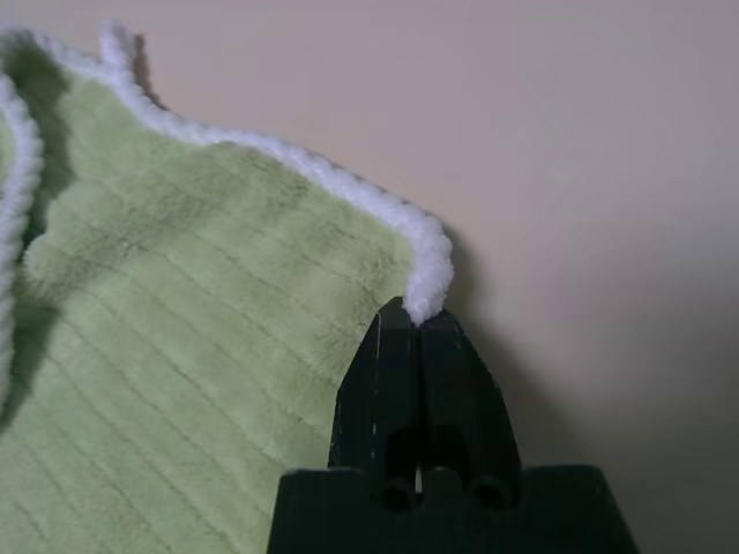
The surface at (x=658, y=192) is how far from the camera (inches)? Around 4.9 in.
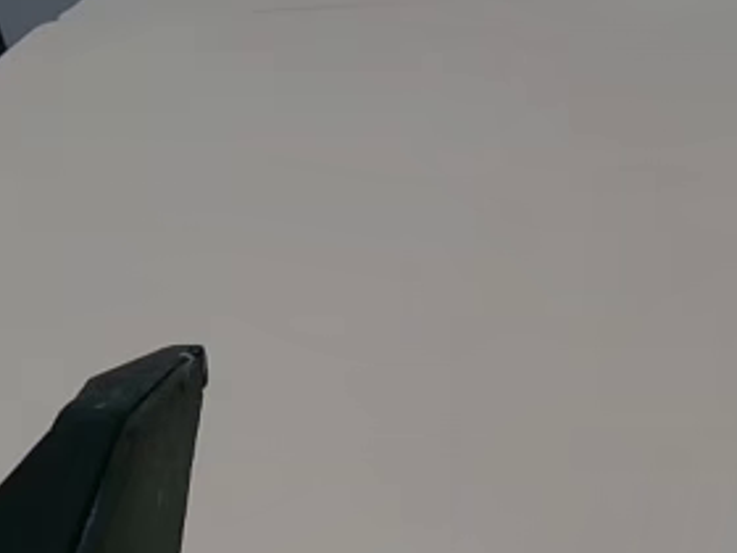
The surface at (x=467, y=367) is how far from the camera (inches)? Around 10.6 in.
